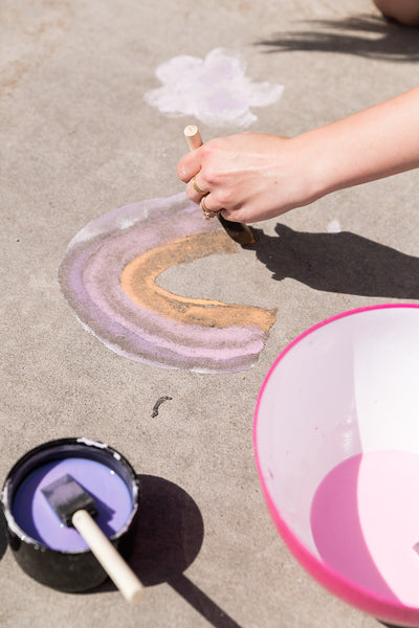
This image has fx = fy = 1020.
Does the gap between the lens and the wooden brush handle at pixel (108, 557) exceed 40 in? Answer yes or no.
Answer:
no
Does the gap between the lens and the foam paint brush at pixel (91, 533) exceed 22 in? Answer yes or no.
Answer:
yes
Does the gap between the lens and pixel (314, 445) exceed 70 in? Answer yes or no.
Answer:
no
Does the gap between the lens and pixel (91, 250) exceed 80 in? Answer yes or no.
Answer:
no
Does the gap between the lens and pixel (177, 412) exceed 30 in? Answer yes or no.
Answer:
yes
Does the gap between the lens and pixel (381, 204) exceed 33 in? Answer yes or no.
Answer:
yes
